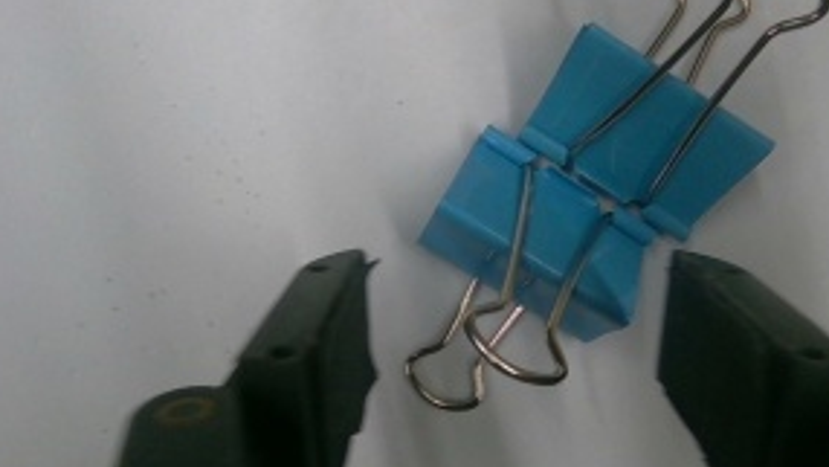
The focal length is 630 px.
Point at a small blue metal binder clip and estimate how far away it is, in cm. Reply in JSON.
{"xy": [630, 152], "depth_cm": 12.7}
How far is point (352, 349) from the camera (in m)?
0.091
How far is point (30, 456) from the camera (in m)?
0.132
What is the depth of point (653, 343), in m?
0.142
